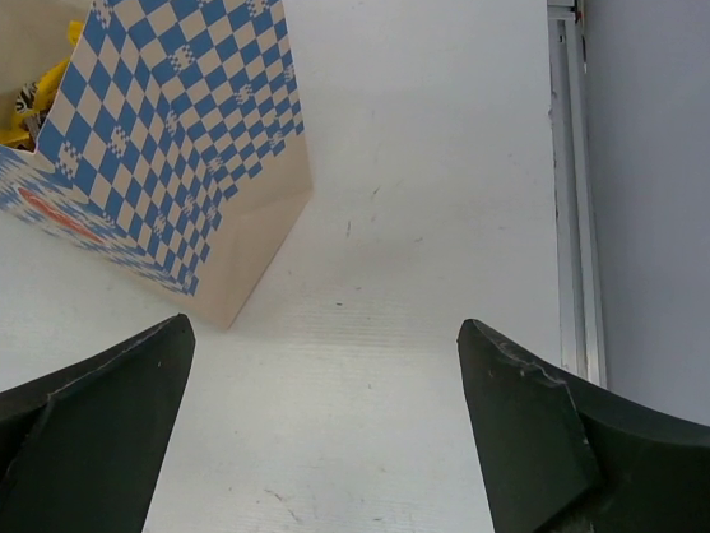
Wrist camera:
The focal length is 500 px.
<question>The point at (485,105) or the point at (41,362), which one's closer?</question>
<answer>point at (41,362)</answer>
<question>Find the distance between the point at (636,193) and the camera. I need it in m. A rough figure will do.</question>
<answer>0.43</answer>
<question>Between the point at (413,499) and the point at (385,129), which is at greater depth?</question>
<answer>point at (385,129)</answer>
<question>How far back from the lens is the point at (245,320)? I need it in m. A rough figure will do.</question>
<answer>0.43</answer>
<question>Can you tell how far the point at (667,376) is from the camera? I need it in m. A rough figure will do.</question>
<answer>0.37</answer>
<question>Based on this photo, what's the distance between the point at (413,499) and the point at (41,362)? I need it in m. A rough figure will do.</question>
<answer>0.33</answer>
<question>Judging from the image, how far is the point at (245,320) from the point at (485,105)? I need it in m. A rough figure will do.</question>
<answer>0.31</answer>
